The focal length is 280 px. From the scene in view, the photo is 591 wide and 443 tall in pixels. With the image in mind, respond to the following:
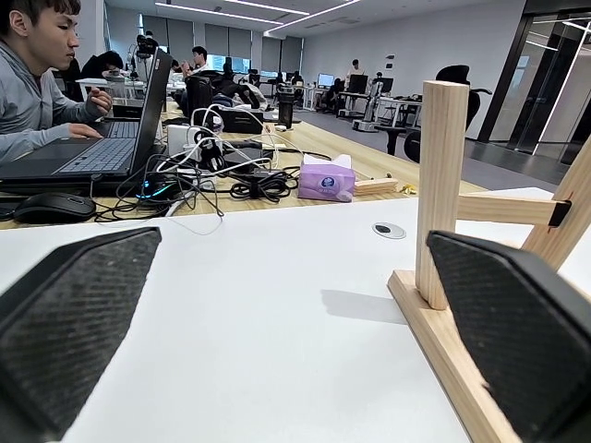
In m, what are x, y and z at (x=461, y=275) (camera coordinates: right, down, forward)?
(0.045, 0.012, 0.076)

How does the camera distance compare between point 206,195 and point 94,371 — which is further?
point 206,195

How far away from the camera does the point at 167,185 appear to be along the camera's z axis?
53.4 centimetres

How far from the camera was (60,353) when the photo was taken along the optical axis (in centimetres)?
5.4

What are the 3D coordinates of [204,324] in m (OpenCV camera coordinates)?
(-0.092, 0.096, 0.285)

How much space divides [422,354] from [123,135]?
101.8 cm

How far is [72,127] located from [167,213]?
65.2 cm

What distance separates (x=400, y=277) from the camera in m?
0.347

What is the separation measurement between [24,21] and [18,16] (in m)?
0.019

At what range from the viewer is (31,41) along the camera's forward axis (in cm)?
83.7

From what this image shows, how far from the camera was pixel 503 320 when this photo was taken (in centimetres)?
5.9

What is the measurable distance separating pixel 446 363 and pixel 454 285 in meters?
0.222

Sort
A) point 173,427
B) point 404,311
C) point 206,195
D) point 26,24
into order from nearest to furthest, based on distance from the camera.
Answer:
point 173,427, point 404,311, point 206,195, point 26,24

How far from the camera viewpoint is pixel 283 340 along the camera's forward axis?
278mm

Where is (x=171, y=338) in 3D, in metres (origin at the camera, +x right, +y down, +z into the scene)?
(-0.118, 0.103, 0.268)

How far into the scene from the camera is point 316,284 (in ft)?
1.172

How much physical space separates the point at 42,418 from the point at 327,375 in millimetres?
233

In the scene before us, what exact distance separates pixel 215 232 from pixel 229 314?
180 mm

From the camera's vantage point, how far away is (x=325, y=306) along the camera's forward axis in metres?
0.323

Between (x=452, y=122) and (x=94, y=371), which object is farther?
(x=452, y=122)

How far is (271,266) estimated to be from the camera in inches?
15.07

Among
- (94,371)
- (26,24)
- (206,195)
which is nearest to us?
(94,371)

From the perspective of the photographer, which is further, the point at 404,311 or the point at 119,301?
the point at 404,311
